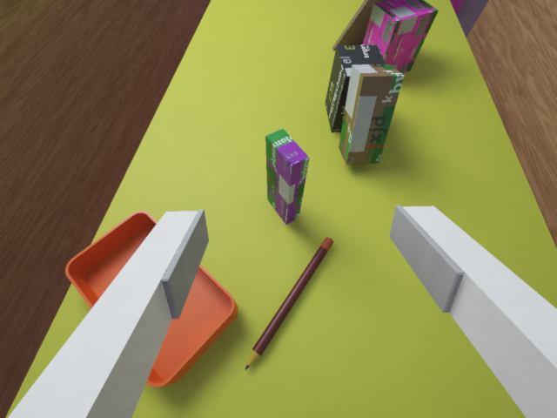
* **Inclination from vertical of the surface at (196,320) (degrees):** 90
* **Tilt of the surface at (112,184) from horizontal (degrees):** 90
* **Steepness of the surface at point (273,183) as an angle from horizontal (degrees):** 90
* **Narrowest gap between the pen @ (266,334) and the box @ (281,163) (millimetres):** 39
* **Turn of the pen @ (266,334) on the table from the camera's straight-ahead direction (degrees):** 33
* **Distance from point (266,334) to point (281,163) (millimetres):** 152
